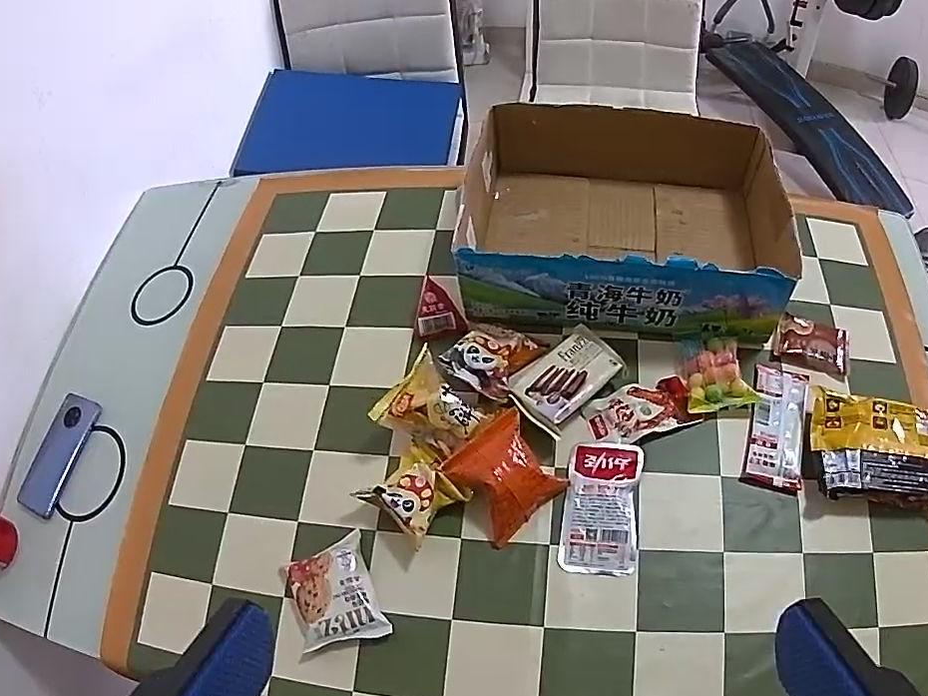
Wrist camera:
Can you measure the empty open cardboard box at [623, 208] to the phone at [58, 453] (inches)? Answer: 29.2
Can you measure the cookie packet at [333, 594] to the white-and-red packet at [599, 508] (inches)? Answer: 9.6
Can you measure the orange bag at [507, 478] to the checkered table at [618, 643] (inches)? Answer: 6.6
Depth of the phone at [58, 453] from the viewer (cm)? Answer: 56.6
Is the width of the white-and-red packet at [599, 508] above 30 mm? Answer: yes
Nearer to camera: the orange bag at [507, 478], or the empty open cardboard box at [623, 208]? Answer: orange bag
